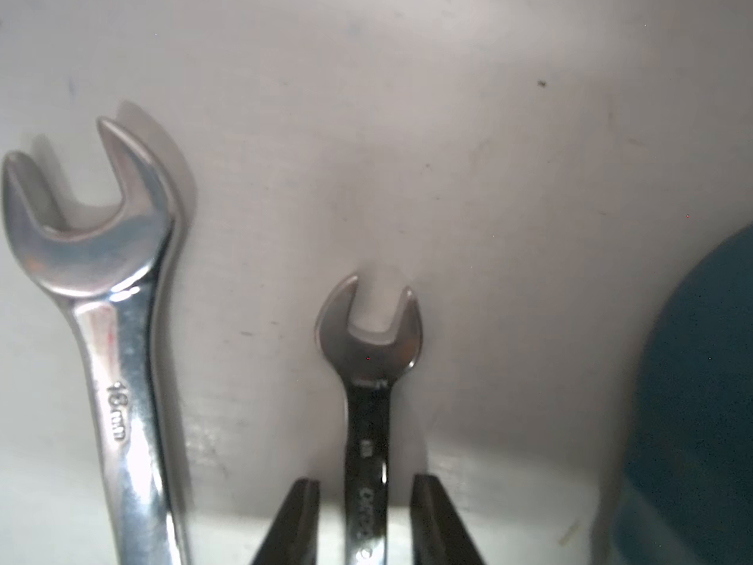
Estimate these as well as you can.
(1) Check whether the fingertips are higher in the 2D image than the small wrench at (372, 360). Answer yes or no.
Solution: No.
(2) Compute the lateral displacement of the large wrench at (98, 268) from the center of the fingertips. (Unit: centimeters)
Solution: Looks like 5.7 cm left.
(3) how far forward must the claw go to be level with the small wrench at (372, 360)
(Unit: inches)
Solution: 0.3 in from the fingertips.
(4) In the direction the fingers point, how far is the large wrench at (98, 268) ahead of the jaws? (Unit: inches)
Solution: Close to 0.5 in.
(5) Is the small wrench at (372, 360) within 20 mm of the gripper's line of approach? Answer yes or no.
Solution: No.
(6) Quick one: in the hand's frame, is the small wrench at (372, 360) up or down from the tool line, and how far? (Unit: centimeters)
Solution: You'd move 3.0 cm up.
